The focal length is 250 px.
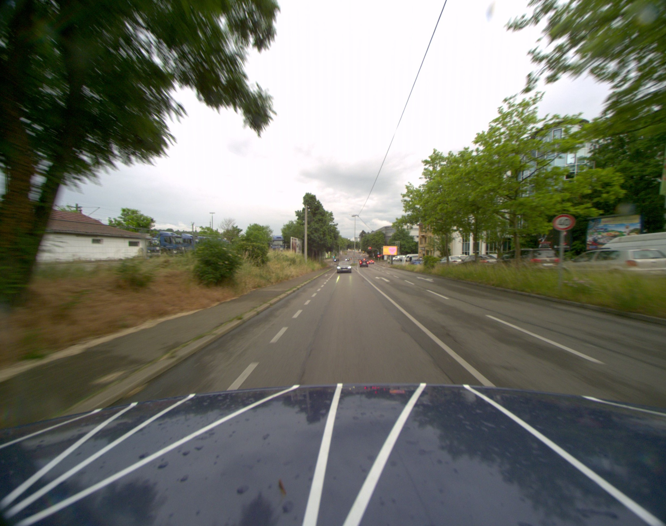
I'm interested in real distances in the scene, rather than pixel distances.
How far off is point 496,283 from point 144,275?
15181 millimetres

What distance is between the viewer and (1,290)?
13.9 feet

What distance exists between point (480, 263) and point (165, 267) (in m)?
18.4

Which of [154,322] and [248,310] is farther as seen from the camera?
[248,310]

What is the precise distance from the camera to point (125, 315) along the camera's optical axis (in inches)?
228

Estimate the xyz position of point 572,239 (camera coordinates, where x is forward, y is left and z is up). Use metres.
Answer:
(21.91, -22.00, 2.16)

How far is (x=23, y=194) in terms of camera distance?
423 centimetres

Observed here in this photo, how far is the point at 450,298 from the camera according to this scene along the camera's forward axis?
1060 centimetres

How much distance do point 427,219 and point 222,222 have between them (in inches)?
2113

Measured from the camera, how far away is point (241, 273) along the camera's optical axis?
12.5m

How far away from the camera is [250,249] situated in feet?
53.9

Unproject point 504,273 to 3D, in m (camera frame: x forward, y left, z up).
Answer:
(13.63, -9.70, -0.59)

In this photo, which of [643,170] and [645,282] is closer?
[645,282]

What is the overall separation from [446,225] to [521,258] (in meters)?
9.57

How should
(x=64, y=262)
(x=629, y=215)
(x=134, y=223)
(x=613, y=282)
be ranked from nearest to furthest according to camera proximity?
(x=64, y=262), (x=613, y=282), (x=629, y=215), (x=134, y=223)

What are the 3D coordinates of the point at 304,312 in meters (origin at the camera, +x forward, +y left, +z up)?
(8.01, 0.91, -1.59)

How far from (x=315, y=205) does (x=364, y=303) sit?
36.3 meters

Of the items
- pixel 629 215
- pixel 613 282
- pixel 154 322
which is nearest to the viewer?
pixel 154 322

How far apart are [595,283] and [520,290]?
100 inches

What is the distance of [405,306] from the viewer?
8.67 meters

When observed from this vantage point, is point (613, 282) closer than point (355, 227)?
Yes

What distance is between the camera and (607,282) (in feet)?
24.9

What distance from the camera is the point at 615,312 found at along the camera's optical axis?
21.8ft
